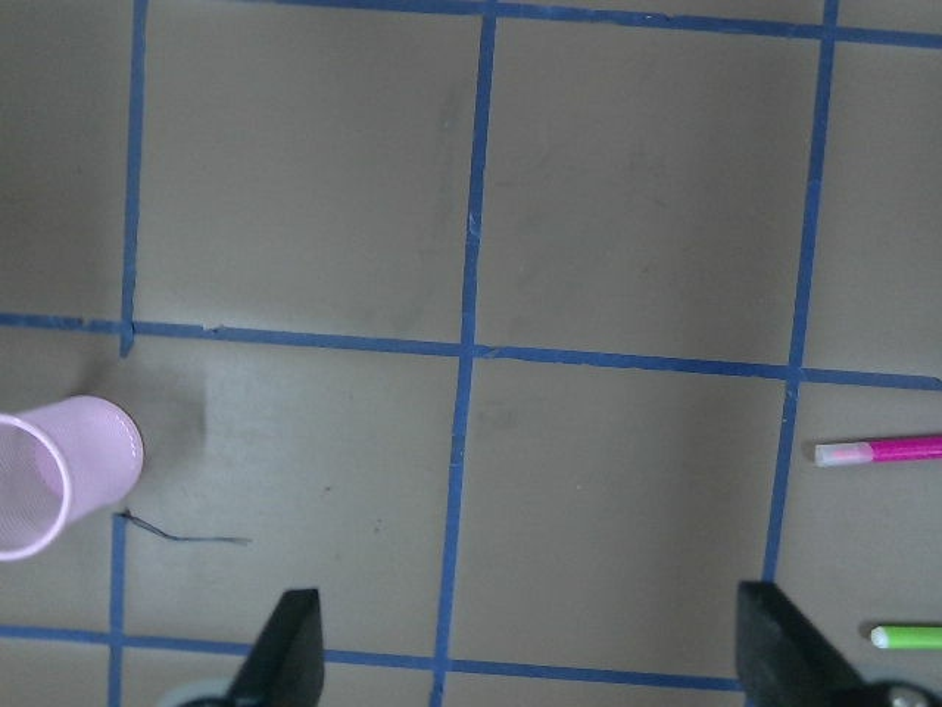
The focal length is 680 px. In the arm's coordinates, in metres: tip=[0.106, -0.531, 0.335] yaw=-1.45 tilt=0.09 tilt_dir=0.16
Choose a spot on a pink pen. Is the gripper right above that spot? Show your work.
Pink pen: at (882, 449)
Where the gripper would land: (494, 423)
Error right in the image ≈ 0.278 m
Error up in the image ≈ -0.024 m
Image right, in the arm's axes = (cos(yaw), sin(yaw)) = (cos(-1.45), sin(-1.45)) = (0.121, -0.993)
Image up, in the arm's axes = (-sin(yaw), cos(yaw)) = (0.993, 0.121)
Move = error right × image right + error up × image up = 0.278 × (0.121, -0.993) + (-0.024) × (0.993, 0.121) = (0.010, -0.279) m
Goal = tip + move = (0.106, -0.531) + (0.010, -0.279) = (0.116, -0.810) m
Length of the move = √(0.010² + (-0.279)²) = 0.279 m
Lined up (within 0.02 m)? 0.279 ≥ 0.02, so no
